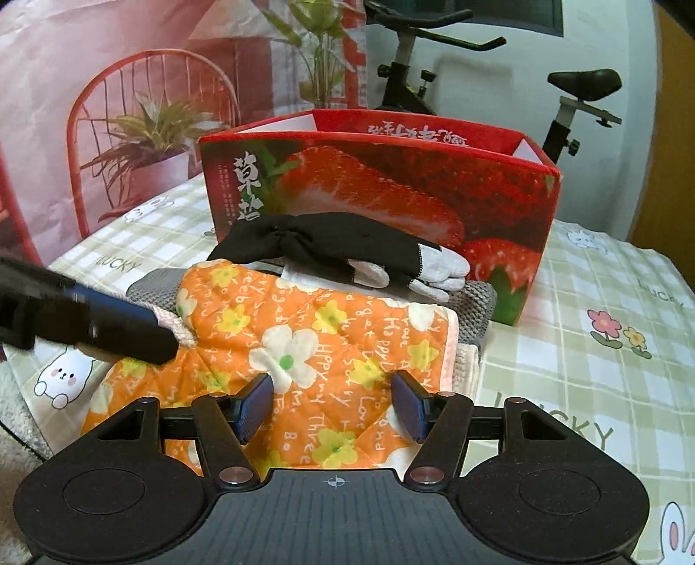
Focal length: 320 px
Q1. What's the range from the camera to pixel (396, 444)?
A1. 142 millimeters

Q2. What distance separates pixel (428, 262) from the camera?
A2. 194 millimeters

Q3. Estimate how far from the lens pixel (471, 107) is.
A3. 1054 millimeters

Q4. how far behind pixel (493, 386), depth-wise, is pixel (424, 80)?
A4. 697 millimeters

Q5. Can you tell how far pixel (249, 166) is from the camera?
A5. 259 millimeters

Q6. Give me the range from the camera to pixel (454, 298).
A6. 204 millimeters

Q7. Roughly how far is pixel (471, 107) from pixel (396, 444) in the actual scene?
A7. 1368 millimeters

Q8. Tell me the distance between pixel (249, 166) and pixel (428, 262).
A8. 175 millimeters

